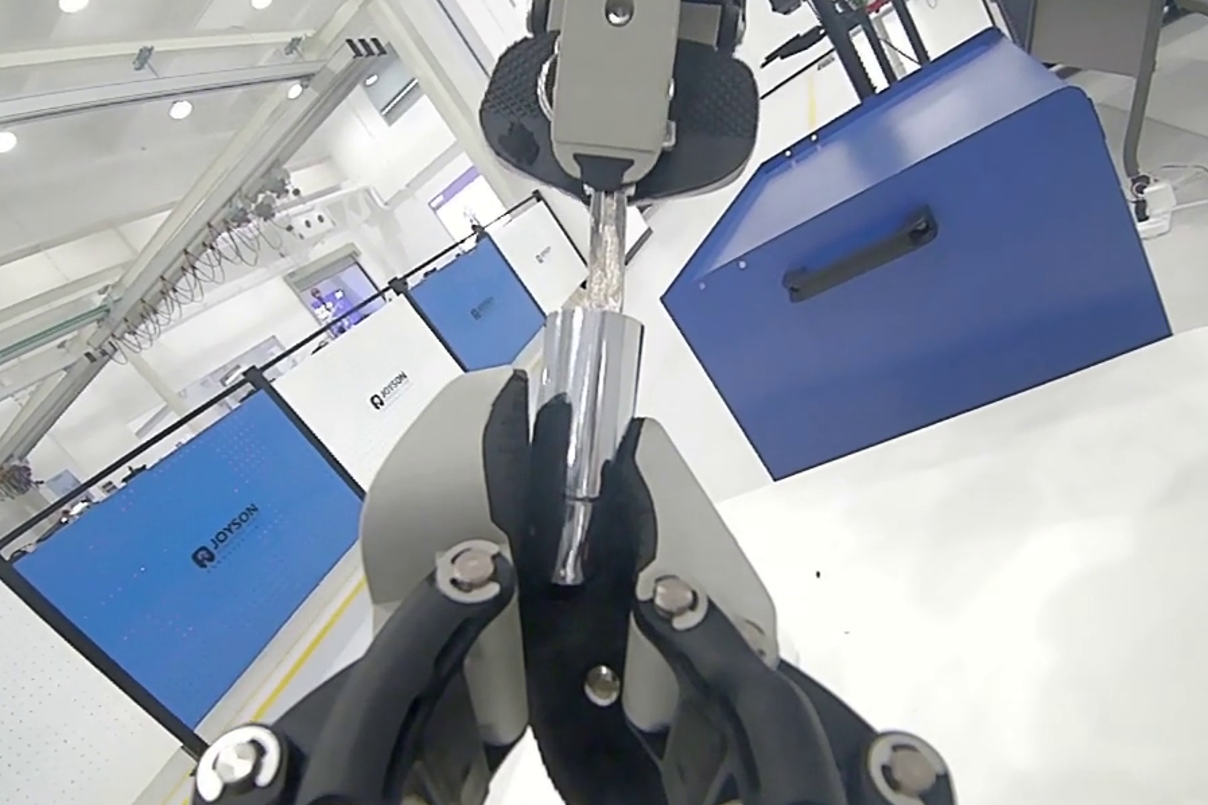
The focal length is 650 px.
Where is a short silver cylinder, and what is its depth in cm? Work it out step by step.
Pixel: (593, 350)
Opposite edges: (567, 583), (596, 308)
Size in pixels = sqrt((596 - 567)^2 + (583 - 308)^2) = 277 px
Real size: about 5.0 cm
Depth = focal length * real size / size in pixels = 650 * 5.0 / 277 = 11.7 cm
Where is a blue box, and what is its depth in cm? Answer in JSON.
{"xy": [946, 252], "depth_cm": 57.3}
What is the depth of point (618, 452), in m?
0.118
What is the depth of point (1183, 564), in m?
0.352
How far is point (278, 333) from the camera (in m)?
5.893
